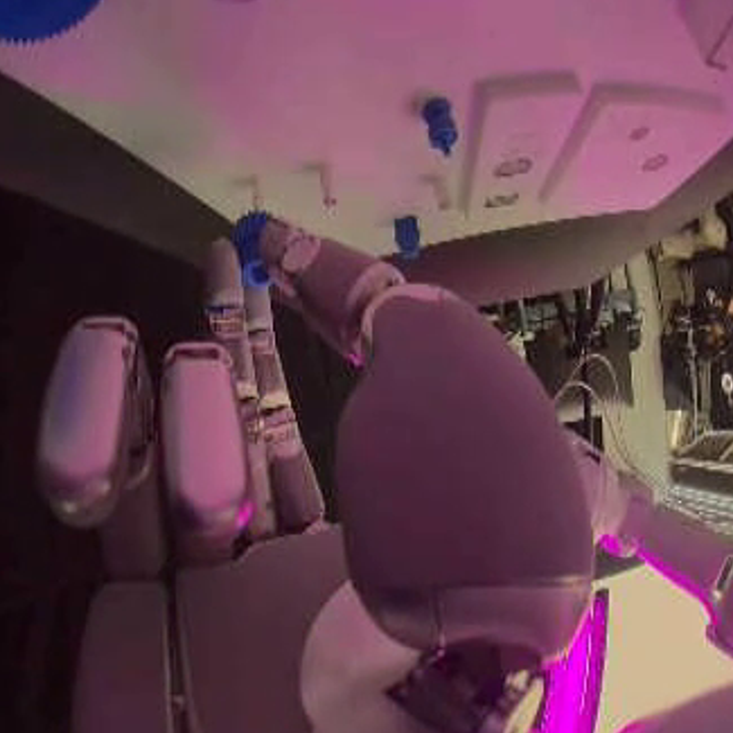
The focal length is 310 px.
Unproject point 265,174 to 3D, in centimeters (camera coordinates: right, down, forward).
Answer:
(-5.5, -8.6, 15.1)

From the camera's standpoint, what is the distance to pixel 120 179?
117 mm

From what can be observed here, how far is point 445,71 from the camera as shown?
0.105 metres

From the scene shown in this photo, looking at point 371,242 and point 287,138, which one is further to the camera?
point 371,242

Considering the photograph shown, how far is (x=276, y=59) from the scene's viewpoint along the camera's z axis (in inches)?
3.47

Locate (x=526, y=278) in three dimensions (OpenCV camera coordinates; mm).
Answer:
(259, -110, 447)

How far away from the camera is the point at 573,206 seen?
0.223 metres

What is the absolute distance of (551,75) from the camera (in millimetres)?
103

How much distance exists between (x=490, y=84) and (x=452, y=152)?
47 millimetres

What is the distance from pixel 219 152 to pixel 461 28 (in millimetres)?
118

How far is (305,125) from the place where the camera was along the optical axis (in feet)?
0.408

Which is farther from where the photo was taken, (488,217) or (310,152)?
(488,217)

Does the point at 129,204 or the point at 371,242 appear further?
the point at 371,242

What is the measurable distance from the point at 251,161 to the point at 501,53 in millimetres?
127

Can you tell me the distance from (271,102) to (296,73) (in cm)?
1.7

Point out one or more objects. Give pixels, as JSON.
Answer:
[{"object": "board", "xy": [477, 19]}]

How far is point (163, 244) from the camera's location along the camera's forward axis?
18.9cm

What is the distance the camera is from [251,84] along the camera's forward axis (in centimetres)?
9.5
